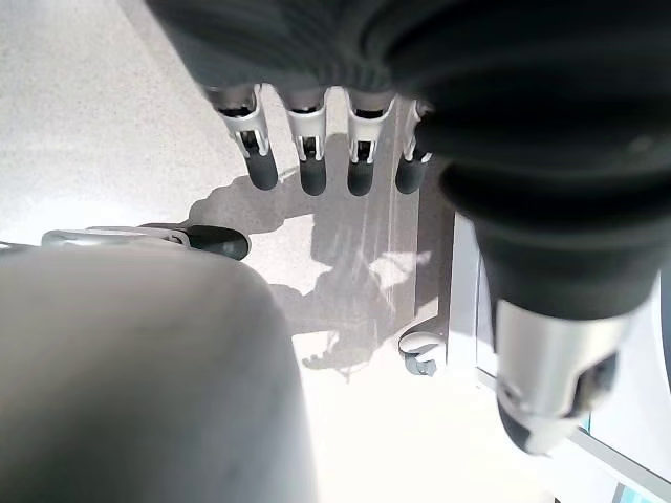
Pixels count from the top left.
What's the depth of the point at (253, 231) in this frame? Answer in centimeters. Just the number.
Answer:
69.0
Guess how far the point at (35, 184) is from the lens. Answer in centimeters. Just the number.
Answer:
56.3
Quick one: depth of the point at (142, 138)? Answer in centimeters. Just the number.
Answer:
60.8
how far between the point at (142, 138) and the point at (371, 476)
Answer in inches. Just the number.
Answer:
36.9
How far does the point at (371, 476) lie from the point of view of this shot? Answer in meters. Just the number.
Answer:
0.857
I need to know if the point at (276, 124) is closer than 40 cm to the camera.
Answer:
nope
